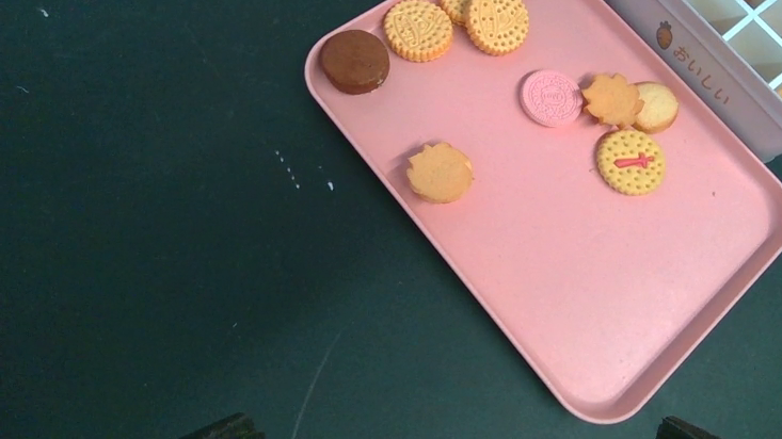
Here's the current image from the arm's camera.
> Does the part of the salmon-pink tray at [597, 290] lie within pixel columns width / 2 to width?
Yes
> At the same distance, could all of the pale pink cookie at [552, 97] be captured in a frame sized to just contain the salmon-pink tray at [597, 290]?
Yes
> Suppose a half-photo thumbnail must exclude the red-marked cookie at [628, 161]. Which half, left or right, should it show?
Left
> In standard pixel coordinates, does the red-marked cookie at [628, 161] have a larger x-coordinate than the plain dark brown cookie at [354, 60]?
Yes
